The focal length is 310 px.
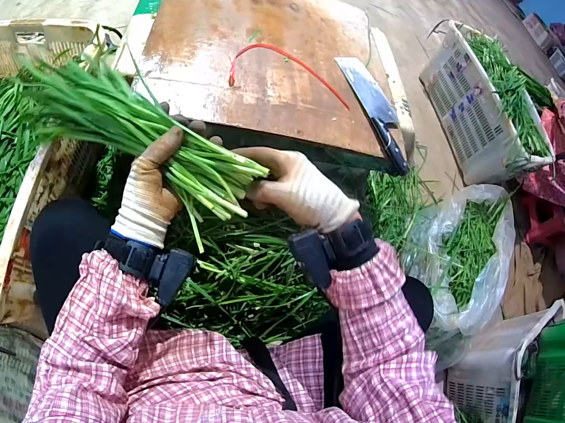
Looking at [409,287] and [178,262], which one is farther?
[409,287]

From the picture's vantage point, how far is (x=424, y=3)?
6.476 ft

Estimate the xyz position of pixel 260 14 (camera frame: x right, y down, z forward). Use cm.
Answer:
(-2.6, -43.3, 59.3)

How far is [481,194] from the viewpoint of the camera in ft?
3.130

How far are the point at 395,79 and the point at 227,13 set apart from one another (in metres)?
0.431

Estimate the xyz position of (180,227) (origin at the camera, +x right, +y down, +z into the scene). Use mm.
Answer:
(-215, 35, 638)

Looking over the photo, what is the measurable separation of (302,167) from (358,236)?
0.330 ft

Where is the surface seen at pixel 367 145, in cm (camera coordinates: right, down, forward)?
(16.5, -12.0, 56.7)

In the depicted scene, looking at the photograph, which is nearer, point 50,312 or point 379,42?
point 50,312

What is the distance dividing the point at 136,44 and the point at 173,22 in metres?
0.098

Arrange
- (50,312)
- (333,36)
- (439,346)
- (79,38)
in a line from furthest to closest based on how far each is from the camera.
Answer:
1. (439,346)
2. (333,36)
3. (79,38)
4. (50,312)

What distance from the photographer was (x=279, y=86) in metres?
0.536

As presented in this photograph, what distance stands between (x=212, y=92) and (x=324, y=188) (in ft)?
0.888

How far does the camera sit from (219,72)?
19.74 inches

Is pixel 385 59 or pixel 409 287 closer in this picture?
pixel 409 287

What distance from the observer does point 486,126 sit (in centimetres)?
105.6

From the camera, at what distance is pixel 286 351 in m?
0.485

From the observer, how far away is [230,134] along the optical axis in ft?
2.128

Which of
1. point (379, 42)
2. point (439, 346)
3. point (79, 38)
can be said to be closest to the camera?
point (79, 38)

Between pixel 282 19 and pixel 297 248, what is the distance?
538 mm

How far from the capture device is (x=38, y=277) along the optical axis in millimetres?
307

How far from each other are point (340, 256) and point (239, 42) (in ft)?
1.465

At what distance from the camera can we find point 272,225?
2.046ft
